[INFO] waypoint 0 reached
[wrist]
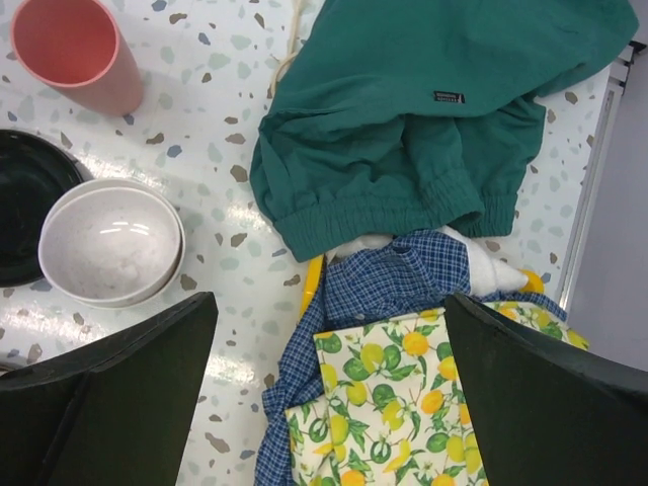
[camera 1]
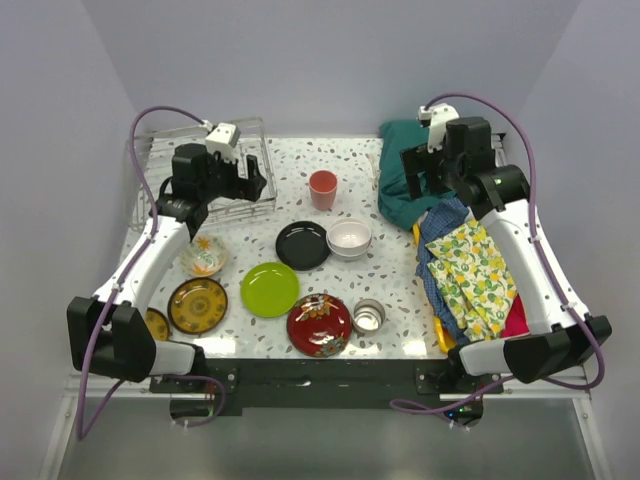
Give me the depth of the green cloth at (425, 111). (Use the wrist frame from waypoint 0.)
37 centimetres.
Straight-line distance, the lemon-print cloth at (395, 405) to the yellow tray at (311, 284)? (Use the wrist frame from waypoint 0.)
13 centimetres.
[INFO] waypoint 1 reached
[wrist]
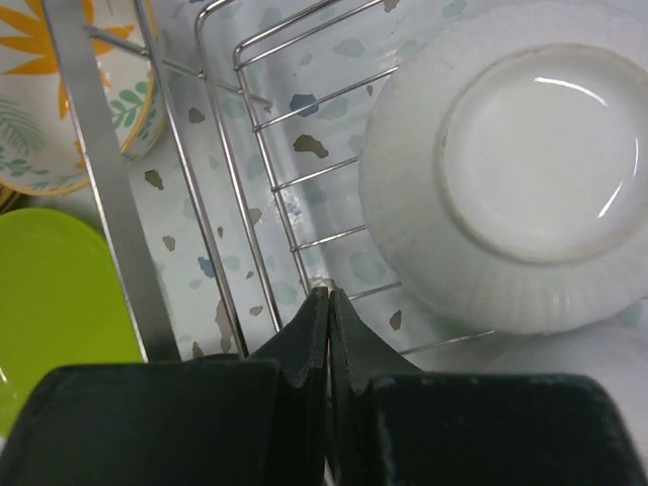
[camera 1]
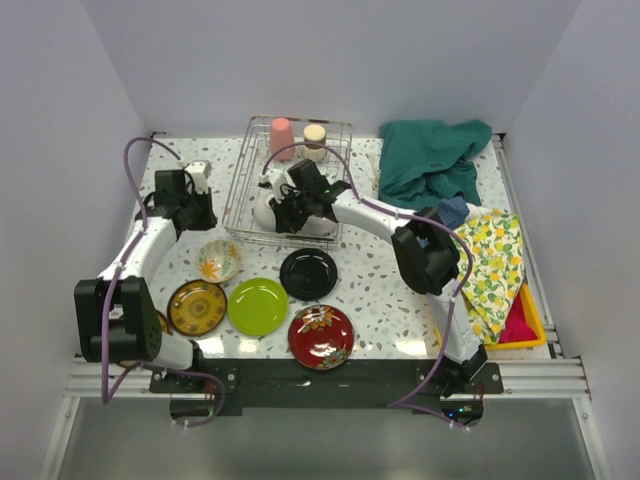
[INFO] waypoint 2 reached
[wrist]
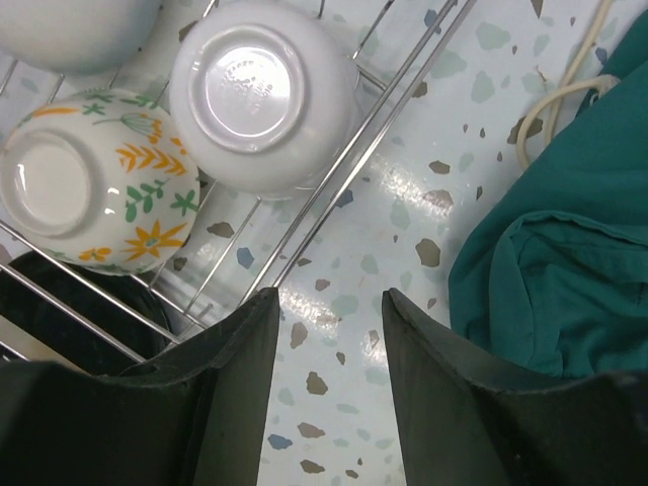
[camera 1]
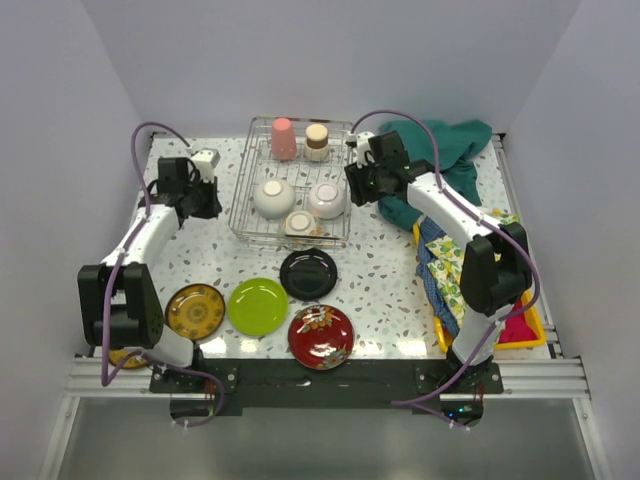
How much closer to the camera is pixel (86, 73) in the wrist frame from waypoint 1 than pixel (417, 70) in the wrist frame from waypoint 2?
15 centimetres.
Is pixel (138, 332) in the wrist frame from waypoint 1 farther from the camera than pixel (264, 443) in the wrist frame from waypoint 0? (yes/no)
No.
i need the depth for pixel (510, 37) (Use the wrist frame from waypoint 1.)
11 centimetres.
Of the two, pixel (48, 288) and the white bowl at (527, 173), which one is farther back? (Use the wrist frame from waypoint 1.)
Pixel (48, 288).
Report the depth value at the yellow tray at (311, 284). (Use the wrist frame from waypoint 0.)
38 centimetres.
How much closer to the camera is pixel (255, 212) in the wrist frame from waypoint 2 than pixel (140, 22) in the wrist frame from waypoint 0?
14 centimetres.
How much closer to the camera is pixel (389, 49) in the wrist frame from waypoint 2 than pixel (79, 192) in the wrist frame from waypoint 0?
9 centimetres.
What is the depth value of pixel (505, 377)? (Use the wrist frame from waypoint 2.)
7 centimetres.
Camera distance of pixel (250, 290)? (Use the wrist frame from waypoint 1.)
22 centimetres.
